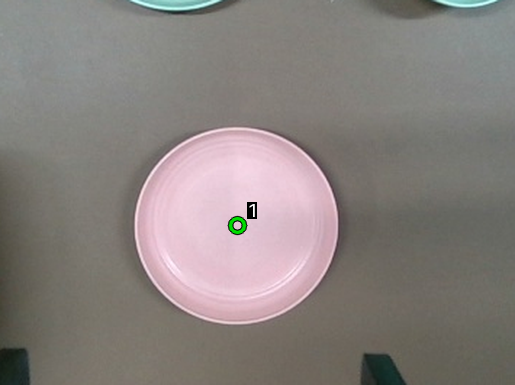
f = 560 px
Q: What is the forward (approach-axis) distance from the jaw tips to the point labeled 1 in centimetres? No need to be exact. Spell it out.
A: Forty centimetres
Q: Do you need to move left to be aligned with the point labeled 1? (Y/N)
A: N
